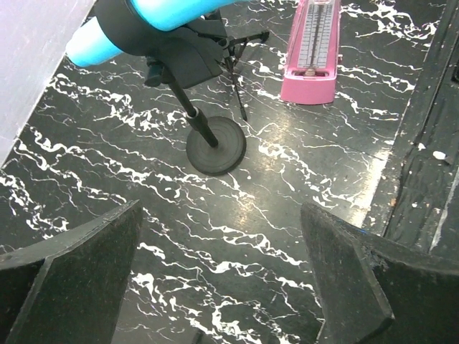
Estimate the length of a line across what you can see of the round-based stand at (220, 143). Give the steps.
Actual size ≈ 10.8 cm
Edges: (193, 165), (240, 128)
Size in the image = √((240 − 193)² + (165 − 128)²) = 60 px
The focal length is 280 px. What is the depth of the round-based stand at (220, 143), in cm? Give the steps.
Depth = focal length × actual size / size in the image = 280 × 10.8 / 60 = 50.4 cm
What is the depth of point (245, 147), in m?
0.504
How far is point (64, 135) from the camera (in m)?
0.588
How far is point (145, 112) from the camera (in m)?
0.562
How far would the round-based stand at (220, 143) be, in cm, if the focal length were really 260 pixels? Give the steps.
Depth = focal length × actual size / size in the image = 260 × 10.8 / 60 = 46.8 cm
